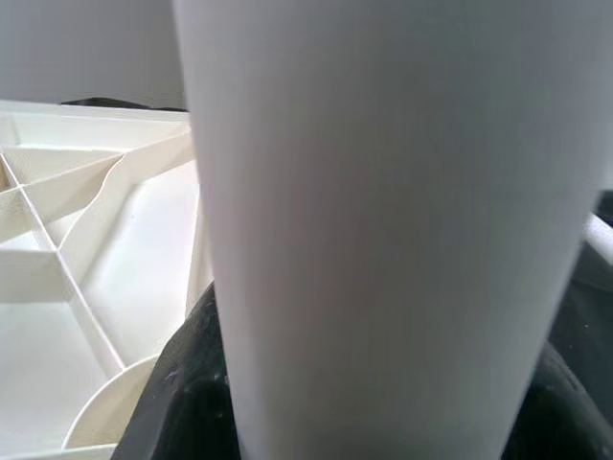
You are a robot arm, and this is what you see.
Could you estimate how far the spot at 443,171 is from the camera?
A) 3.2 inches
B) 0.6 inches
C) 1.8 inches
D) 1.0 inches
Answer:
C
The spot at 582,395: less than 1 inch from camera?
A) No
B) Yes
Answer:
A
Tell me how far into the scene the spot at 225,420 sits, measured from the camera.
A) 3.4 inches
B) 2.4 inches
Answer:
B
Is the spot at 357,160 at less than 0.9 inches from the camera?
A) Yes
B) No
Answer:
B
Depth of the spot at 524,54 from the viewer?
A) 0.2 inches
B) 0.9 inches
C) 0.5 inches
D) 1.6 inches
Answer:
D
